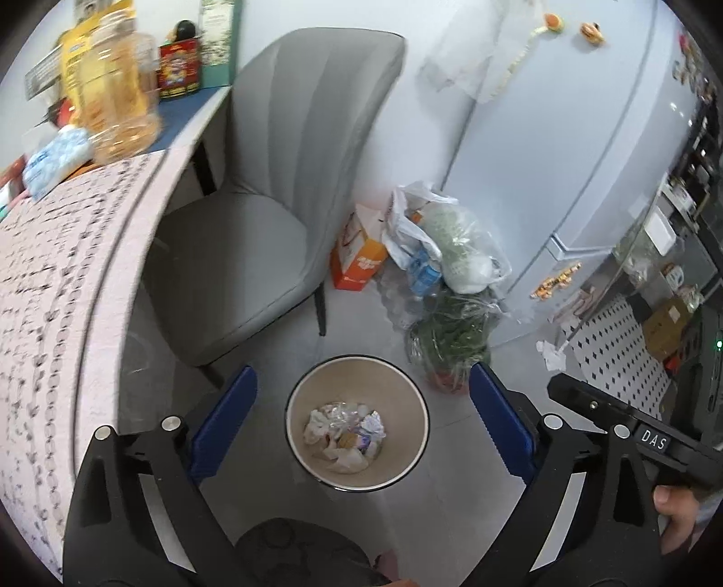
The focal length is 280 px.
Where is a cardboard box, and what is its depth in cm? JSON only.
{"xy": [357, 255], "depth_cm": 94.0}
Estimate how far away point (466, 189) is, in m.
0.865
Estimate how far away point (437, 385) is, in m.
0.840
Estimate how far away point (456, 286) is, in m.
0.750
